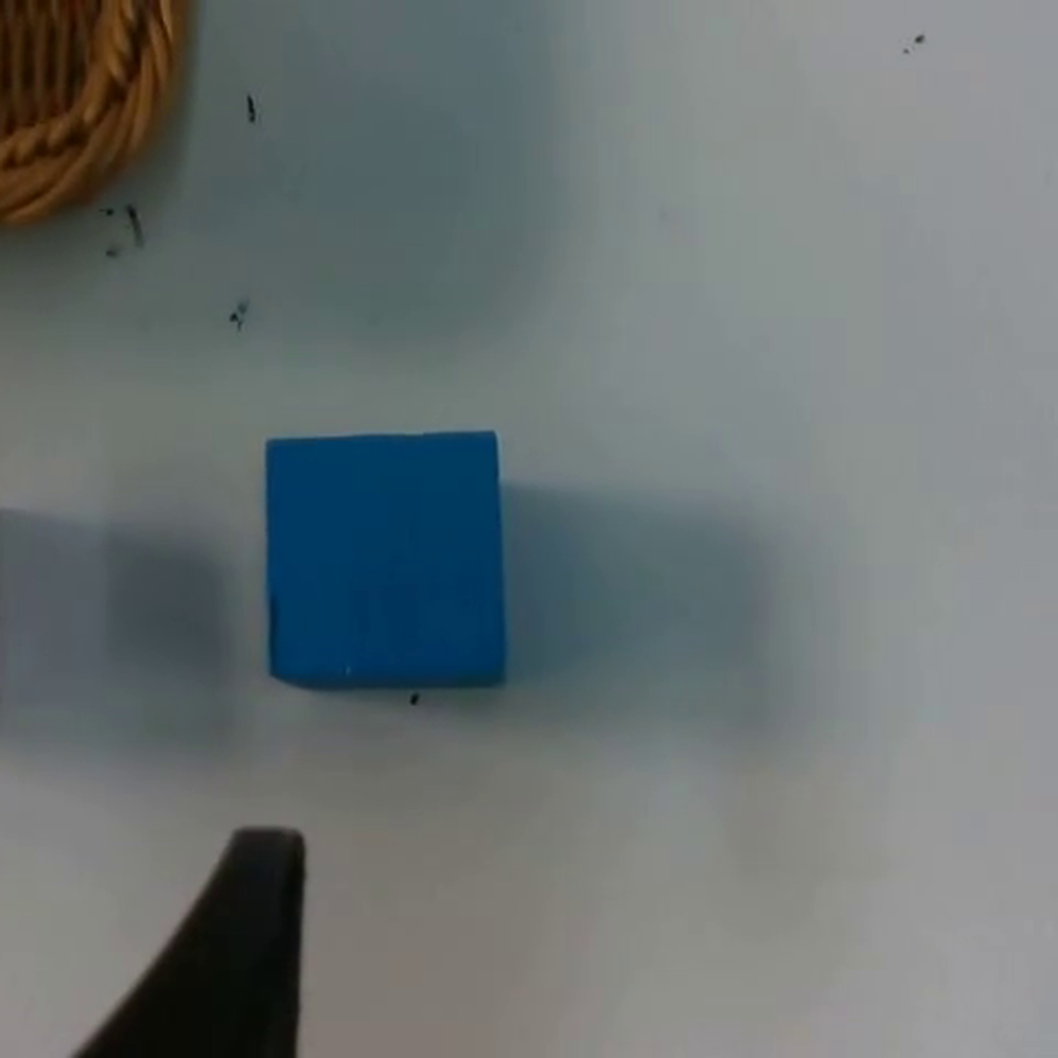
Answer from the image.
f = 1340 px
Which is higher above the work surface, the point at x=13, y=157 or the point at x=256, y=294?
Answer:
The point at x=13, y=157
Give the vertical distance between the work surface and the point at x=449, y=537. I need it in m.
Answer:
About 0.050m
